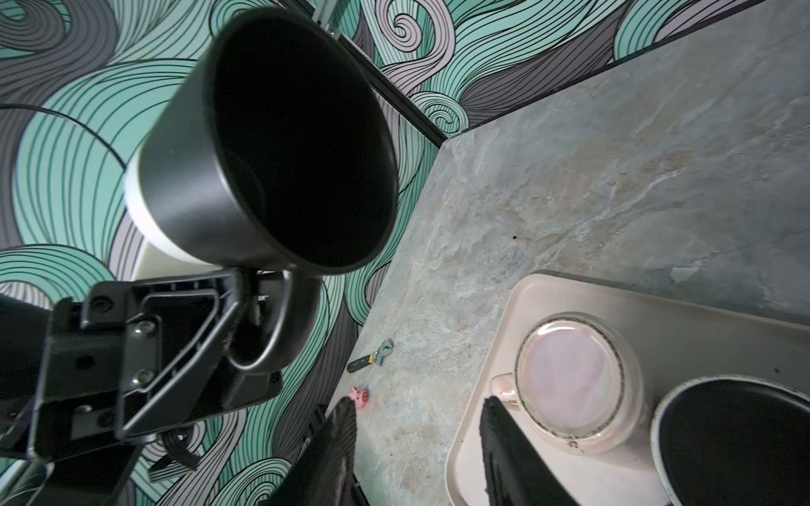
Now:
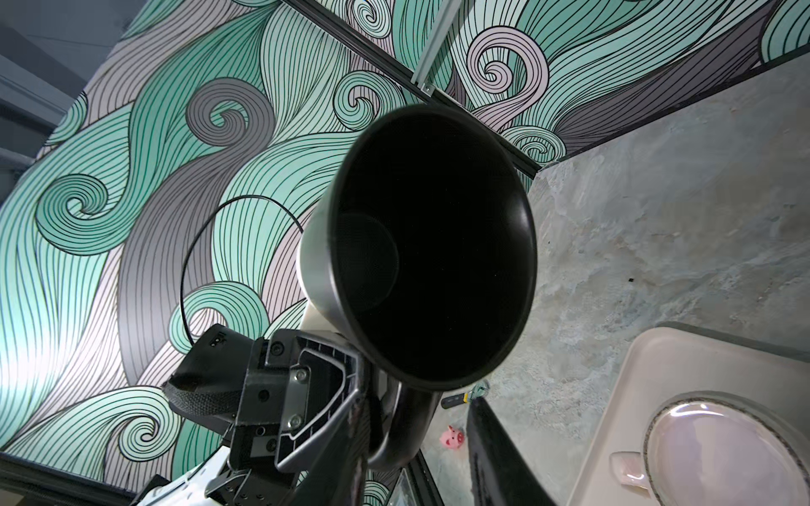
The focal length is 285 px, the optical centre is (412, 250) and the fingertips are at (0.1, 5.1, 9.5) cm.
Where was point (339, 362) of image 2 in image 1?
[206, 290]
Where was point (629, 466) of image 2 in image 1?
[504, 386]
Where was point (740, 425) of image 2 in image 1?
[582, 333]
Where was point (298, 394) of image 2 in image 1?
[143, 349]
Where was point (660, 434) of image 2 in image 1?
[528, 352]
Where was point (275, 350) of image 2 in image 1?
[98, 306]
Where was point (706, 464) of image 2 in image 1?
[557, 369]
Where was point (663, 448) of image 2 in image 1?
[529, 363]
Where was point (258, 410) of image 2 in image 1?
[77, 380]
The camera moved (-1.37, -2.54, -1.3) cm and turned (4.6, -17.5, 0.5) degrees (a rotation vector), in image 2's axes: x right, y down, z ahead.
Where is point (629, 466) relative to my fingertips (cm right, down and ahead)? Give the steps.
Same point in image 1: (504, 386)
Lens distortion: small, but non-square pixels can throw off triangulation
Depth by eye ≈ 20.8 cm
Right of the camera ≈ 15.9 cm
Down from the camera ≈ 14.8 cm
Offset = (right, down, depth) - fingertips = (15.9, 14.8, 20.8) - (0.1, 5.1, 9.5) = (15.8, 9.7, 11.3) cm
Is that point where the fingertips would close? no
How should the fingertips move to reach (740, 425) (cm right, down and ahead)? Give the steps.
Same point in image 1: (582, 333)
Lens distortion: small, but non-square pixels can throw off triangulation
Depth by eye ≈ 15.9 cm
Right of the camera ≈ 18.4 cm
Down from the camera ≈ 9.2 cm
Offset = (right, down, depth) - fingertips = (18.4, 9.2, 15.9) - (0.1, 5.1, 9.5) = (18.3, 4.1, 6.4) cm
Is that point where the fingertips would close? no
